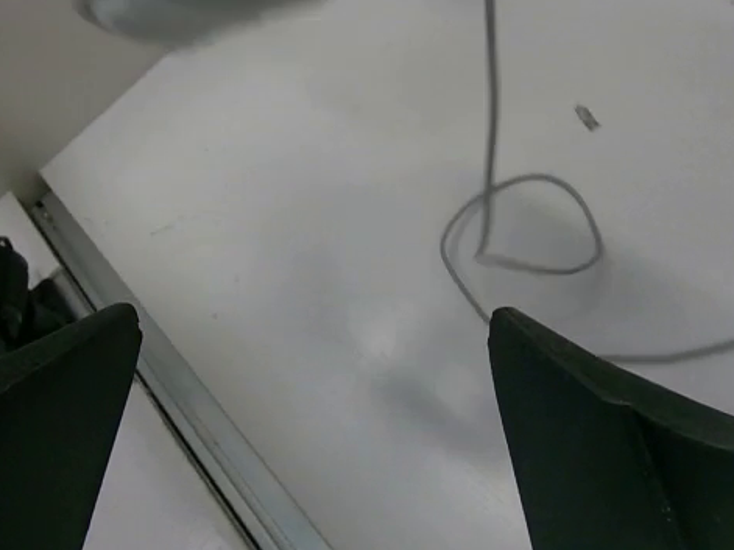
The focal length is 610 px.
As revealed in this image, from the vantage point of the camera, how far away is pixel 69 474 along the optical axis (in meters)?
0.112

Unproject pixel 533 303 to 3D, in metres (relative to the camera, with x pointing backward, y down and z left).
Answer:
(-0.455, 0.020, -0.121)

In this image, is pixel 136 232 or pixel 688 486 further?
pixel 136 232

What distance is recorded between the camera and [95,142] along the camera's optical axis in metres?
0.758

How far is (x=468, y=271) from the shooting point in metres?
0.486

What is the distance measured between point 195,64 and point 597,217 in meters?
0.546

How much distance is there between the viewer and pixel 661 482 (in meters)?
0.074

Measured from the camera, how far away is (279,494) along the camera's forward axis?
0.450m

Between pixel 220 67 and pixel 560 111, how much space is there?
0.426 m

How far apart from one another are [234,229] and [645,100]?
1.265 ft

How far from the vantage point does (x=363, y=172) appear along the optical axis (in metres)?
0.576

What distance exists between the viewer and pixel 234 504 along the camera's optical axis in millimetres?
458

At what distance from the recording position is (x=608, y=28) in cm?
56.0

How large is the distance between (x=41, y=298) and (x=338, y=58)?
16.41 inches

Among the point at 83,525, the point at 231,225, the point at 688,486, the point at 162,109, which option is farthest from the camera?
the point at 162,109

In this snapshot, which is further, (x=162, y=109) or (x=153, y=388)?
(x=162, y=109)

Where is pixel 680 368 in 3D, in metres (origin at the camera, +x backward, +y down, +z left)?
(-0.401, 0.059, -0.199)

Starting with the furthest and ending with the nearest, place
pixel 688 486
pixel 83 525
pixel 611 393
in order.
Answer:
pixel 83 525 → pixel 611 393 → pixel 688 486

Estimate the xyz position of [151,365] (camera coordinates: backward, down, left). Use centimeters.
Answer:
(-55.0, 8.2, 19.6)

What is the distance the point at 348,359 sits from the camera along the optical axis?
19.08 inches

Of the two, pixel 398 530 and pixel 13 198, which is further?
pixel 13 198

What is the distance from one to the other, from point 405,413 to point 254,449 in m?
0.122

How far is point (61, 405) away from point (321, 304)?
16.20 inches
